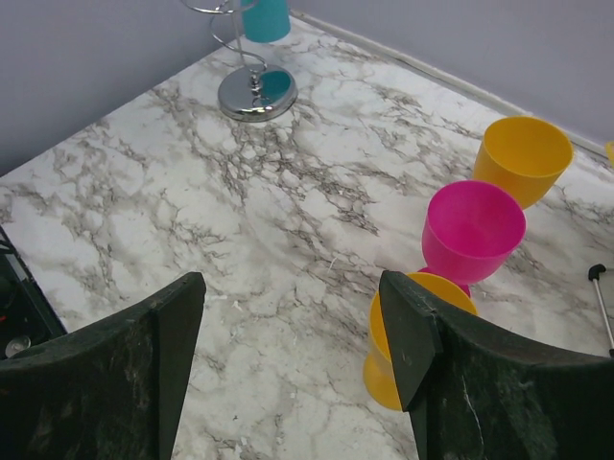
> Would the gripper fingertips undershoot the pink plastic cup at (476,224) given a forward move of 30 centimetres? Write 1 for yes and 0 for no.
0
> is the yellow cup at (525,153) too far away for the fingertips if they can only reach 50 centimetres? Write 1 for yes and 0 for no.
0
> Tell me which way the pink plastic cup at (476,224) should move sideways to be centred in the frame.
left
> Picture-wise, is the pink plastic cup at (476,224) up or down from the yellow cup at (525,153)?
down
